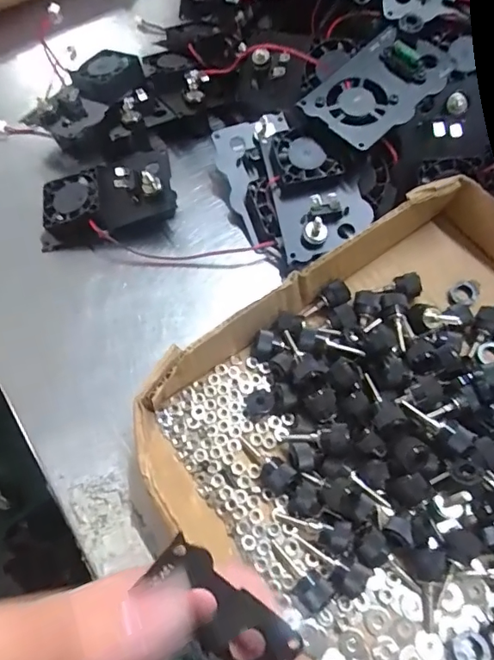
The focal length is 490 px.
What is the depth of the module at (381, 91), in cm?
29.7
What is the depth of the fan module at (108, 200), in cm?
32.0
